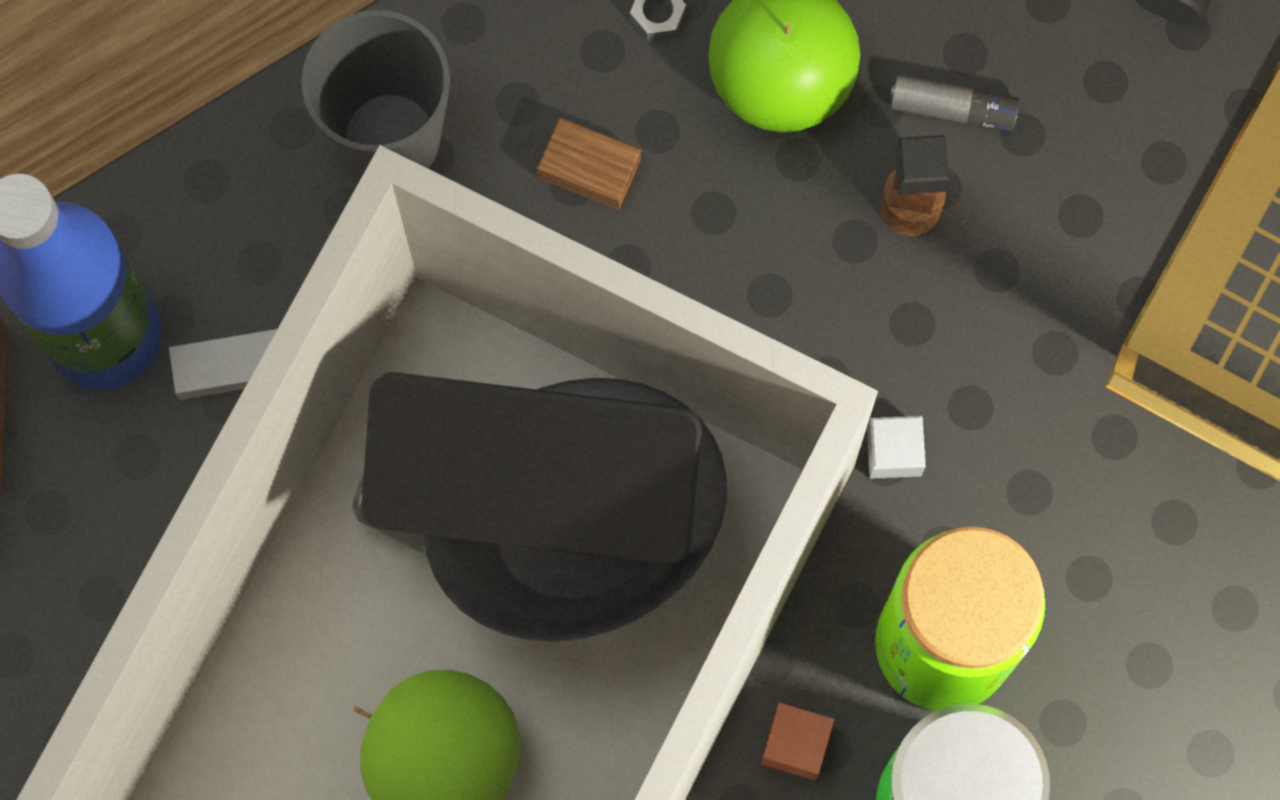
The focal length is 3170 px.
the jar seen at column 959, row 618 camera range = 146 cm
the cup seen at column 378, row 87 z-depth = 166 cm
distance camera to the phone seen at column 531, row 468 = 150 cm
